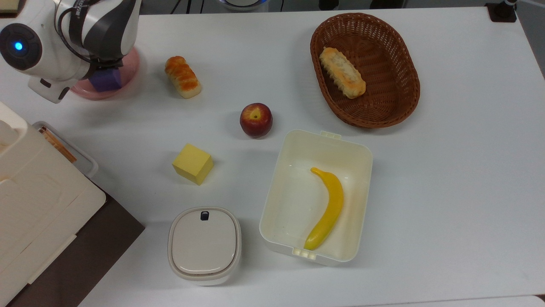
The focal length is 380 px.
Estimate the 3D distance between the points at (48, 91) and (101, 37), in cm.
20.3
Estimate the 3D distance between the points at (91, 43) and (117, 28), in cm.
5.2
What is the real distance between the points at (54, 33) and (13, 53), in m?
0.07
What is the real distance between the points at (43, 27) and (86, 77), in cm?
21.0
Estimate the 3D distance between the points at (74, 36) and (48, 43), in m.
0.05
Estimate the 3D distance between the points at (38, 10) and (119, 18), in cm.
12.0
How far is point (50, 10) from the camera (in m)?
0.61
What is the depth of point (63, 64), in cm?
65.5
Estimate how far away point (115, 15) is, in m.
0.63
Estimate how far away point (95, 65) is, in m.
0.81
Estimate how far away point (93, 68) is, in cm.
80.3
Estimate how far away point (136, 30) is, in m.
0.67
